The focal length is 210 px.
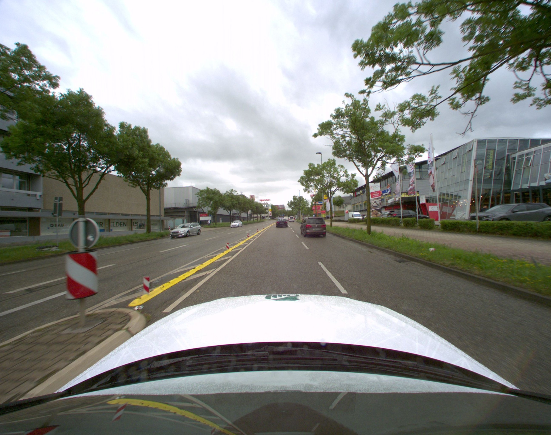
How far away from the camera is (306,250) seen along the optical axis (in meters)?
9.62

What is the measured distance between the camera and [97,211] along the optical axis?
32.4 metres

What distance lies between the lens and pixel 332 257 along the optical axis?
791 centimetres

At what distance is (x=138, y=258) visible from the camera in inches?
367

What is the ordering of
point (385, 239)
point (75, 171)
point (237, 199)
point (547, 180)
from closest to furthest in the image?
point (385, 239), point (75, 171), point (547, 180), point (237, 199)

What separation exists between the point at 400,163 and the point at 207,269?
13855 mm

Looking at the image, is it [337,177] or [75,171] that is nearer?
[75,171]

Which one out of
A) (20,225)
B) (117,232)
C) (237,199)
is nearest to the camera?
(20,225)

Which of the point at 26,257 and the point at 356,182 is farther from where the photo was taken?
the point at 356,182

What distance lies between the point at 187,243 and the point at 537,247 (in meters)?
17.7

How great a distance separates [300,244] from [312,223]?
143 inches

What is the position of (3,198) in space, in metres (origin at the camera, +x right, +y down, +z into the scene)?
(-27.96, -1.81, 20.91)

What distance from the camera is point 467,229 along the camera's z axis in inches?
500

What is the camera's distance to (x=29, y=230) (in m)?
24.0

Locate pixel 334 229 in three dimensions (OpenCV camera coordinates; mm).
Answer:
(5430, 1253, 20156)

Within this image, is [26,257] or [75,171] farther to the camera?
[75,171]

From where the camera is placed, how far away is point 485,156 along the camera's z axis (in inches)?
1027

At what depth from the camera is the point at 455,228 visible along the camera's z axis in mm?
13665

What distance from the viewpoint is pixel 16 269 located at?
8370 millimetres

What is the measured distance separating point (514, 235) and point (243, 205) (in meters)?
58.4

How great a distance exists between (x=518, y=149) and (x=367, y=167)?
26.8 m

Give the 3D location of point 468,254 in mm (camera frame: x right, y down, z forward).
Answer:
(5650, 1140, 6149)

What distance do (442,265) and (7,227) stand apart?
134 ft
